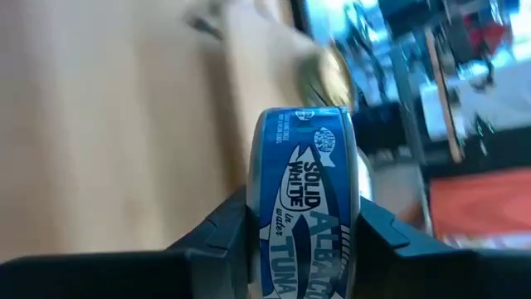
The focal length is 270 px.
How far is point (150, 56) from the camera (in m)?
0.22
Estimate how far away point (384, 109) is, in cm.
258.6
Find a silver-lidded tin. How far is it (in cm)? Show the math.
Pixel: (303, 195)
Endpoints: (247, 203), (358, 203)
Size in the image = 358 - 247 = 111 px
Physical size ~ 3.3 cm
Depth = focal length * physical size / size in the image = 270 * 3.3 / 111 = 8.0 cm
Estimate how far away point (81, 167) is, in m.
0.17
